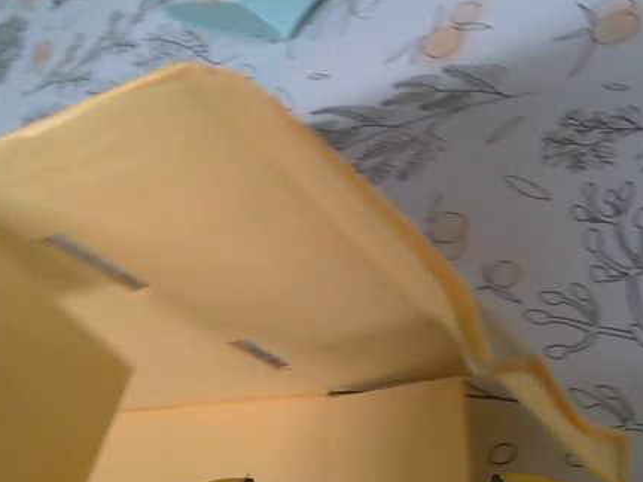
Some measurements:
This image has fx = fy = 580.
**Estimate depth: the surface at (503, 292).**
0.135 m.

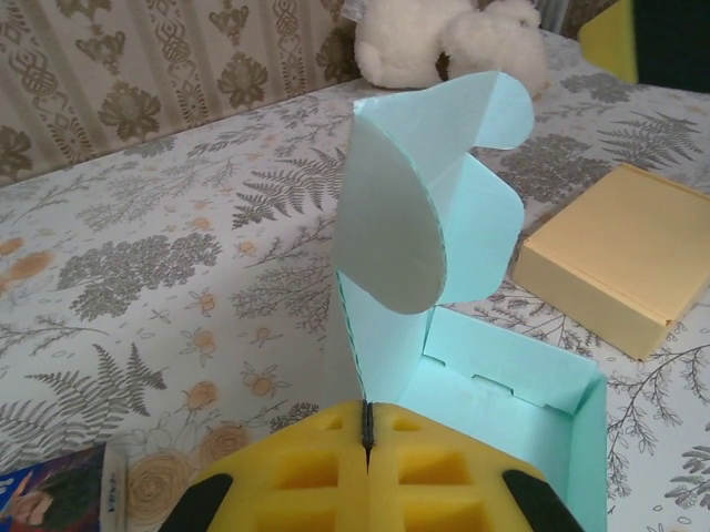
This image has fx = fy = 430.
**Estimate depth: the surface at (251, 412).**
0.268 m.

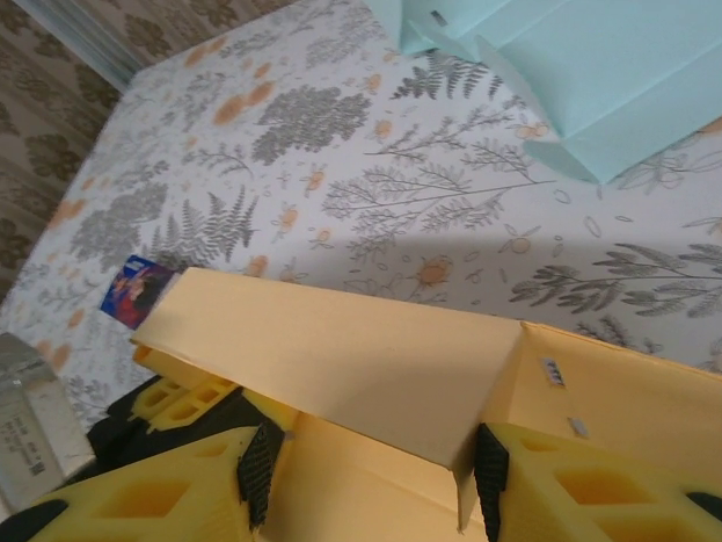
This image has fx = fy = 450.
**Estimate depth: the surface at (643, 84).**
0.240 m.

